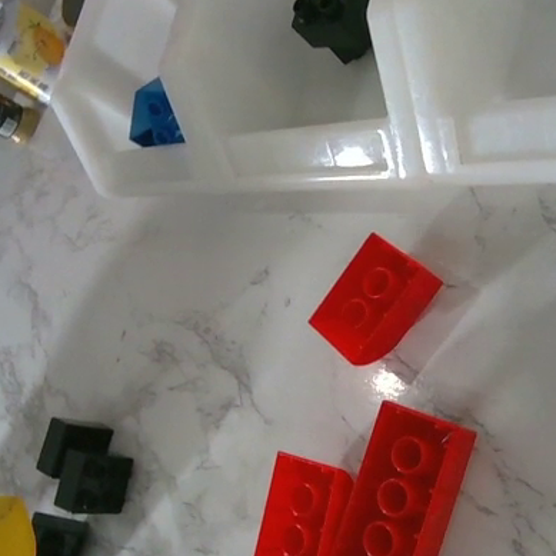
> Reading the photo as a north-up map, which of the blue lego at pixel (155, 127) or the long red lego at pixel (310, 492) would you reach first when walking in from its northern edge? Answer in JSON.
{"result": "the blue lego"}
> If the blue lego at pixel (155, 127) were nudged slightly to the left from the camera's view, would the blue lego at pixel (155, 127) and the long red lego at pixel (310, 492) end up closer together or further apart? Answer in JSON.
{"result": "further apart"}
> If a hand at the photo's centre reaches for the blue lego at pixel (155, 127), does it go right or left? Answer in JSON.
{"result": "left"}
> If you spun the picture half a turn, which of the blue lego at pixel (155, 127) or the long red lego at pixel (310, 492) would sit higher in the frame? Answer in JSON.
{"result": "the long red lego"}
